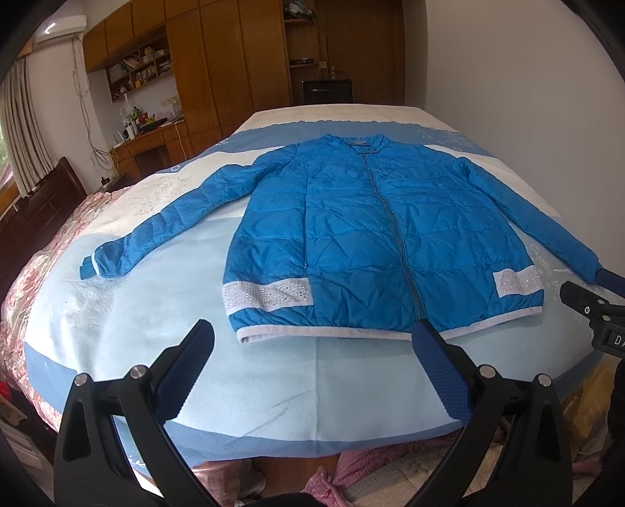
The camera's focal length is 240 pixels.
From this vantage point, how far off is pixel 486,322?
Answer:
18.4 cm
farther from camera: pixel 456,234 than pixel 222,137? Yes or no?
Answer:
no
For my depth test, please say which of pixel 371,210 and pixel 213,167 is the farther object.
Answer:
pixel 213,167
How far apart, point to point, are pixel 284,375 and pixel 486,322?
Answer:
19.4 cm
Distance of pixel 392,57 from the lens?
Answer:
194.7 cm
How far is pixel 222,137 located from pixel 371,210?
Answer:
216.5 cm
